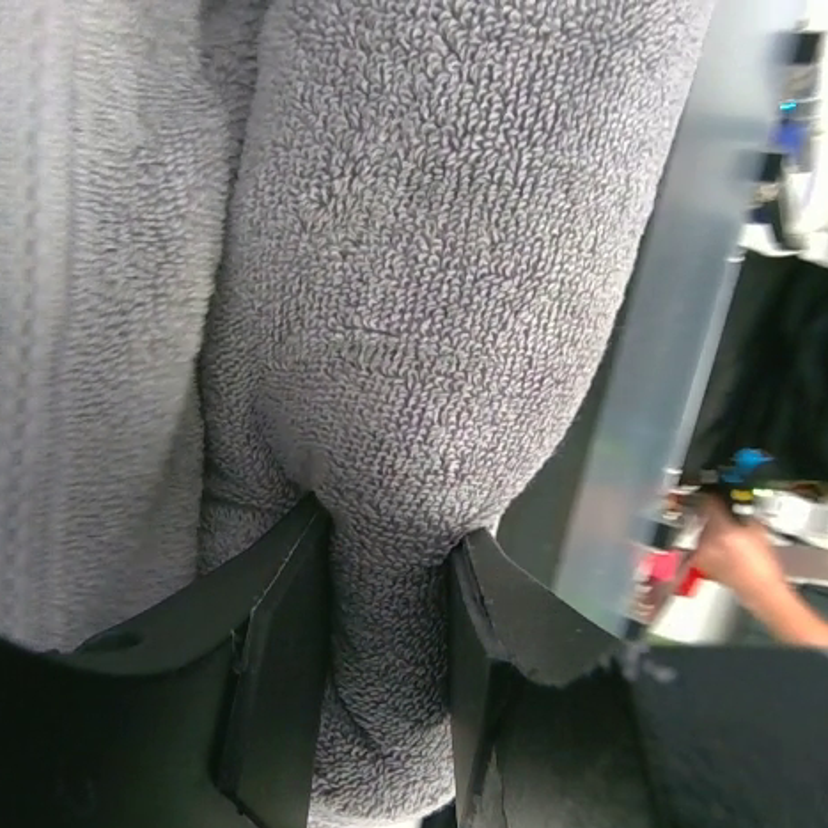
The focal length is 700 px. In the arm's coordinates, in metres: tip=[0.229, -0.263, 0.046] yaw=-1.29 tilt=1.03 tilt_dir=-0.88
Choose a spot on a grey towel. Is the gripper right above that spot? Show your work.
Grey towel: pixel (419, 181)
Going straight down, the gripper lands at: (245, 455)
Error right in the image ≈ -0.001 m
Error up in the image ≈ 0.069 m
Image right, in the arm's axes = (cos(yaw), sin(yaw)) = (cos(-1.29), sin(-1.29)) = (0.277, -0.961)
Image up, in the arm's axes = (-sin(yaw), cos(yaw)) = (0.961, 0.277)
Move = error right · image right + error up · image up = -0.001 · (0.277, -0.961) + 0.069 · (0.961, 0.277) = (0.066, 0.020) m
New position = tip + move = (0.229, -0.263) + (0.066, 0.020) = (0.295, -0.243) m
Distance to move = √(0.066² + 0.020²) = 0.069 m
Lined up (within 0.02 m)? 0.069 ≥ 0.02, so no
